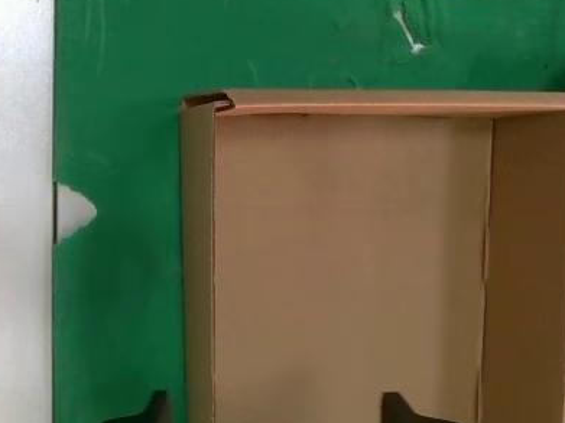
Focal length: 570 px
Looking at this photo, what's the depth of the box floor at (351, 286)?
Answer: approximately 29.4 centimetres
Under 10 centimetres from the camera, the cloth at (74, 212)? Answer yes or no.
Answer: no
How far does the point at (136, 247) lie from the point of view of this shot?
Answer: approximately 24.8 centimetres
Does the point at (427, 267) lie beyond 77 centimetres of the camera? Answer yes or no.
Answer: no
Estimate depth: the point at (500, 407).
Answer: approximately 32.9 centimetres
